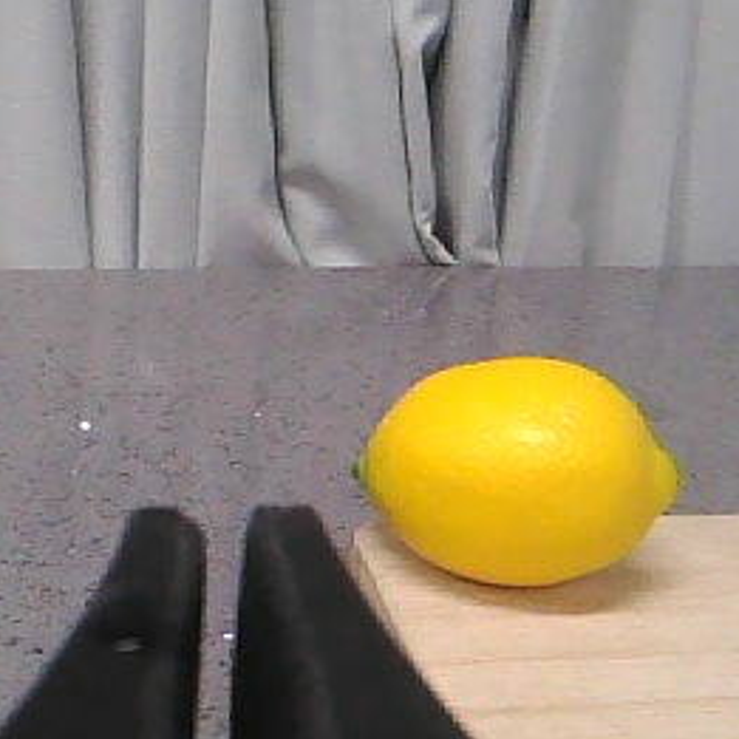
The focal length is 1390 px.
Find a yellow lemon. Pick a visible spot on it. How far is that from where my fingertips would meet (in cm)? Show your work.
Where the fingertips would meet: pixel (220, 605), depth ≈ 11.6 cm
Yellow lemon: pixel (522, 471), depth ≈ 38.8 cm
Forward = object depth − fingertip depth = 38.8 − 11.6 = 27.2 cm
Right of the fingertips ≈ 8.3 cm
Down from the fingertips ≈ 4.0 cm
Straight-line distance = √(forward² + right² + down²) = √(27.2² + 8.3² + 4.0²) = 28.7 cm
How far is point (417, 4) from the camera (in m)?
0.719
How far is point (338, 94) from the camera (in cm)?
74.0
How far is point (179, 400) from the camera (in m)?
0.590
